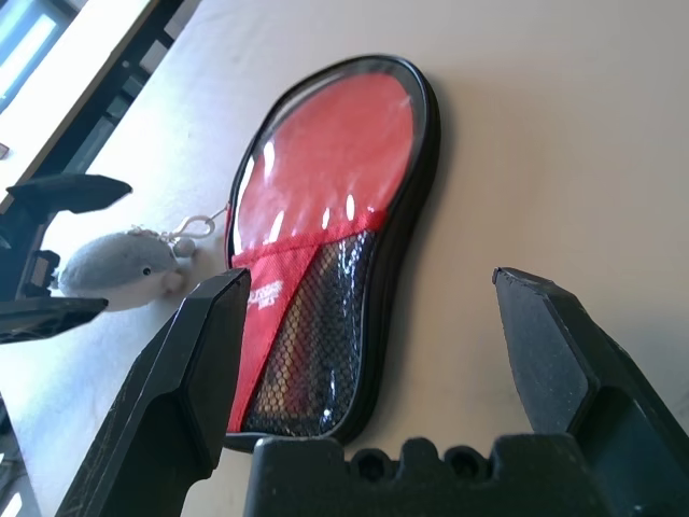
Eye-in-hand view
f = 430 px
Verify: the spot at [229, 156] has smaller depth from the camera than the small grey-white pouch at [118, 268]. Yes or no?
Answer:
No.
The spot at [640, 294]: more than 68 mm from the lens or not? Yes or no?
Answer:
Yes.
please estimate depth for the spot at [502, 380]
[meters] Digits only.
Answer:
0.174
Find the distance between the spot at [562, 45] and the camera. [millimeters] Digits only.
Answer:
244
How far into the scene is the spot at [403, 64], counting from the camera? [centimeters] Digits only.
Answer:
29.1
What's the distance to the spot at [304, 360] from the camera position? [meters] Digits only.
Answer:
0.215
